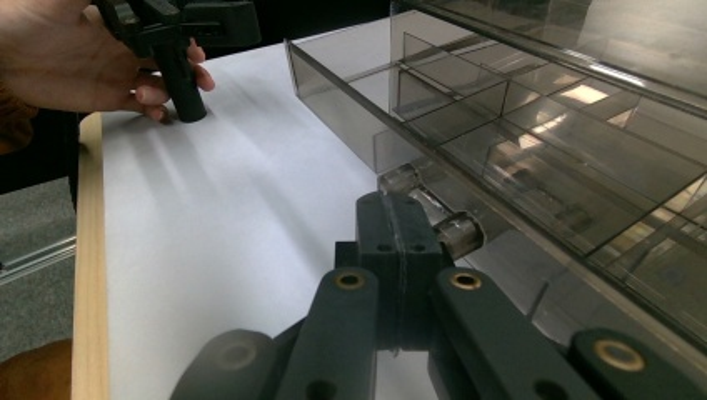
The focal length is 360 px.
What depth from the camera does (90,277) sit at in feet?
0.73

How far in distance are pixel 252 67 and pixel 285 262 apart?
27.6cm

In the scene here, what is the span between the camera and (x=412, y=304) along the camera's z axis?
0.08 meters

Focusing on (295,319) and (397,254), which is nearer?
(397,254)

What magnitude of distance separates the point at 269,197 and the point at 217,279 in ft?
0.21

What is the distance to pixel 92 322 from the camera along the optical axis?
0.658 ft

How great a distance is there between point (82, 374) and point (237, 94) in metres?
0.26

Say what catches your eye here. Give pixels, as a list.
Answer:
- bottom drawer (467, 117)
- clear glossy knob (454, 230)

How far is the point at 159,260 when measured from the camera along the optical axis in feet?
0.67

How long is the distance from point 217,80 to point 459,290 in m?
0.38

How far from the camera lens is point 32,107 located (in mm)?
273

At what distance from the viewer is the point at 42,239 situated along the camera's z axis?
1.22 metres

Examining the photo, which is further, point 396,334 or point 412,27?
point 412,27

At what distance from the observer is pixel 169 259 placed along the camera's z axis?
0.20m

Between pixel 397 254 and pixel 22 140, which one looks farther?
pixel 22 140

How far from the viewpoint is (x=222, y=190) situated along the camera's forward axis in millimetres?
245

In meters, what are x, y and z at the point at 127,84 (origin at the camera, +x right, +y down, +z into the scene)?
(-0.192, -0.099, 0.307)

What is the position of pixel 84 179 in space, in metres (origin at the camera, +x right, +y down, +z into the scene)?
(-0.224, -0.017, 0.299)
